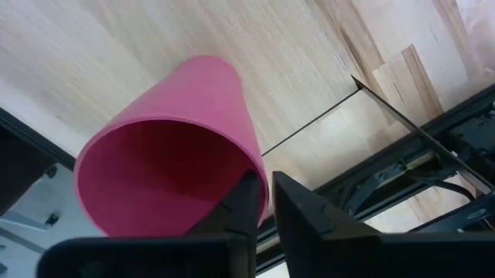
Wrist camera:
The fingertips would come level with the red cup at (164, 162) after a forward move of 0.047 m.
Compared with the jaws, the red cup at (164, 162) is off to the left.
